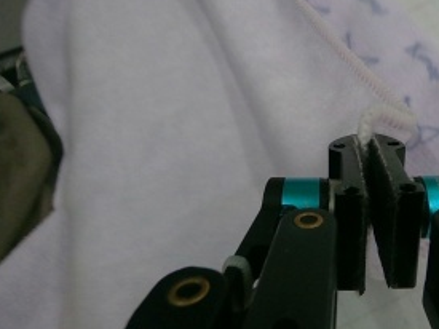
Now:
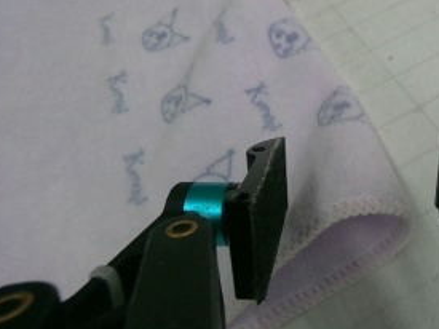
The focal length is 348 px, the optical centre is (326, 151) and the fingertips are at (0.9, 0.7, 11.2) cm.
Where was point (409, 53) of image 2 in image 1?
out of view
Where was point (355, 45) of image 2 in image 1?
[428, 49]
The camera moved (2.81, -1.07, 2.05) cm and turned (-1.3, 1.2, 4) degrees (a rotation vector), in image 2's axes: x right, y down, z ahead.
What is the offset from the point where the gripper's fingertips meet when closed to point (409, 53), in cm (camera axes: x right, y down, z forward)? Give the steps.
In image 1: out of view, so can't triangulate
Estimated depth: about 15.8 cm
Right of the camera = (x - centre x) * depth / focal length = (409 - 326) * 15.8 / 348 = 3.8 cm
Down from the camera = (y - centre y) * depth / focal length = (53 - 151) * 15.8 / 348 = -4.4 cm
From the fingertips = (right, down, depth) - fingertips = (3.8, -4.4, 15.8) - (0.9, 0.7, 11.2) = (2.9, -5.1, 4.6) cm
Between the fingers? no
